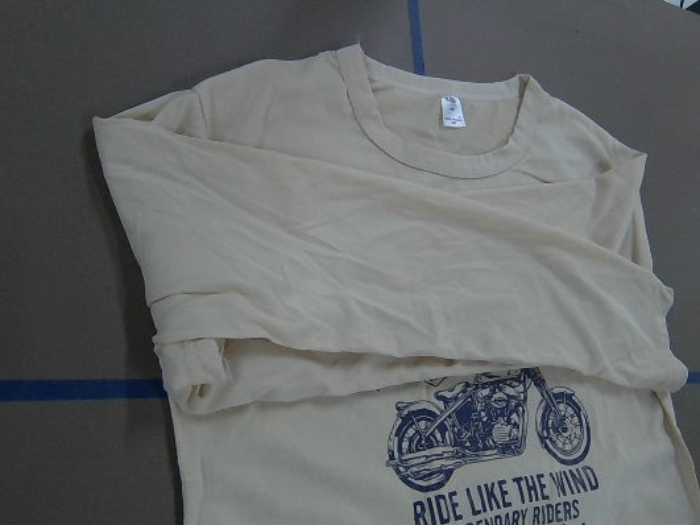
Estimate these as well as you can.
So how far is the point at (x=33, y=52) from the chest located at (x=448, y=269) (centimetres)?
About 28.7 cm.

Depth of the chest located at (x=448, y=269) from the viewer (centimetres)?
About 42.9 cm.

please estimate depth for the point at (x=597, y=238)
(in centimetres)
About 51.0 cm.

